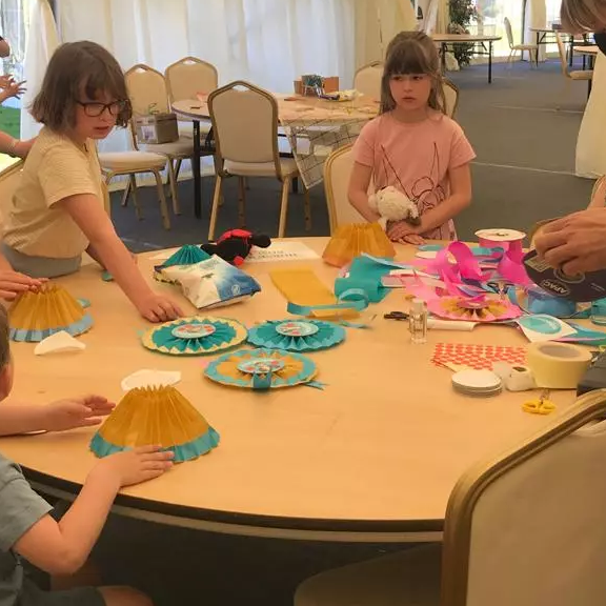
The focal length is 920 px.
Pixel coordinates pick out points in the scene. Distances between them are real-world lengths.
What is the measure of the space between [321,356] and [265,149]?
3918mm

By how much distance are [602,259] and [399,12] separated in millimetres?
8026

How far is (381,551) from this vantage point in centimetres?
261

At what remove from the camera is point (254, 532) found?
4.66ft

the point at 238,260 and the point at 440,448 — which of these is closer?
the point at 440,448

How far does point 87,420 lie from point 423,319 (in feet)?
2.49

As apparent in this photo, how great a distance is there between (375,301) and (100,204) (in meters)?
0.73

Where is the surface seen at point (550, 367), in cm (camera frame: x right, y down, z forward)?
(47, 12, 176)

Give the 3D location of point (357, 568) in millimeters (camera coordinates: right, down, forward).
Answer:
(101, 485, 1749)

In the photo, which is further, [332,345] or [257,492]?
[332,345]

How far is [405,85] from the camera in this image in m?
3.10

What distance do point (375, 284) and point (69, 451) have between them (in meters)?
0.98

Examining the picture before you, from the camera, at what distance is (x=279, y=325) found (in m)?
2.08

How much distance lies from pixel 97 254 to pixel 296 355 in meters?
0.67

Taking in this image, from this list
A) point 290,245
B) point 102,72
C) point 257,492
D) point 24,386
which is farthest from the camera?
point 290,245

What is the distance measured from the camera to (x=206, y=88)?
23.9 feet

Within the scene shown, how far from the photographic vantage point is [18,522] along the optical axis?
1.37 meters

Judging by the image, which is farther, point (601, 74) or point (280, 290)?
point (601, 74)

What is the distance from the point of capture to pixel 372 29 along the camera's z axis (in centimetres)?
901

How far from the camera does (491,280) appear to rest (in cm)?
239

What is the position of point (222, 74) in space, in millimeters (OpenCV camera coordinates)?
(-709, -2014, 8019)

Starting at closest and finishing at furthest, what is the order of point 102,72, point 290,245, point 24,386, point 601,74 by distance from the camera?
point 24,386, point 102,72, point 290,245, point 601,74

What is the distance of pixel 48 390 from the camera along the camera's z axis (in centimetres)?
183
